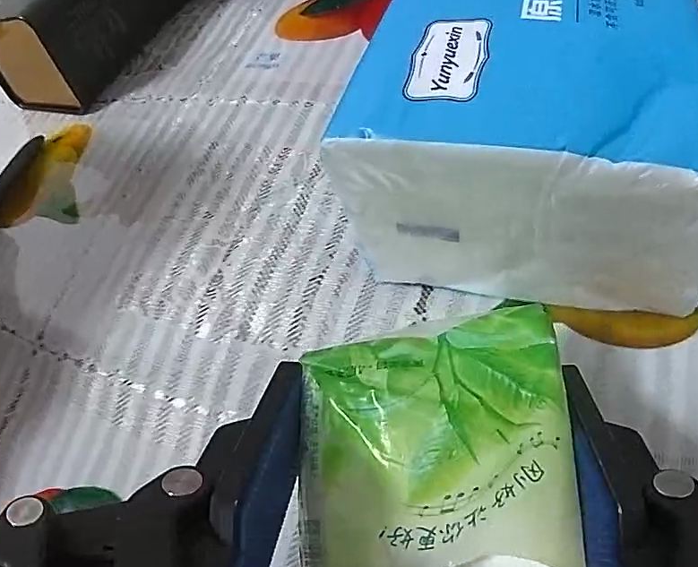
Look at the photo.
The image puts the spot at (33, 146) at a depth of 23.1 centimetres.
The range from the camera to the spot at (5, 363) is 16.9 centimetres.
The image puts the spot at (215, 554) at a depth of 7.3 centimetres.
